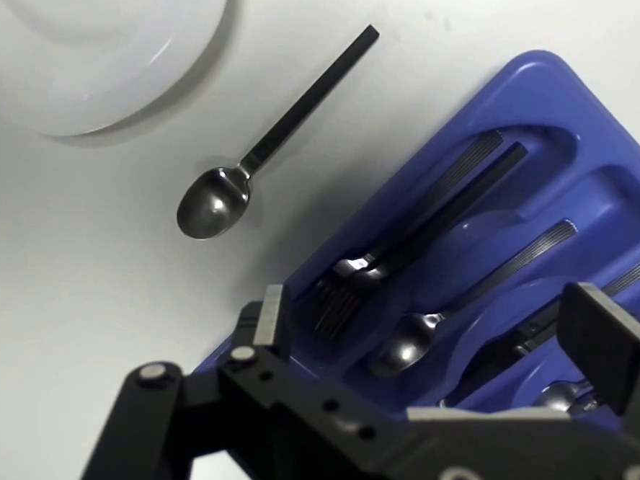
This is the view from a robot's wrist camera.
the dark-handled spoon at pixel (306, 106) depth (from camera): 32.9 cm
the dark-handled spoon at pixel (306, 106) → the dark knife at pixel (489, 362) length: 24.2 cm
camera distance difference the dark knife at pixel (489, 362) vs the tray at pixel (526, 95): 11.8 cm
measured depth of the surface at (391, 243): 35.7 cm
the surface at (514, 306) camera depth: 36.3 cm
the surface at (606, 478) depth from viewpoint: 7.0 cm
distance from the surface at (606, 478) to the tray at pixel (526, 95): 24.1 cm
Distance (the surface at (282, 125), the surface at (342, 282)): 12.3 cm
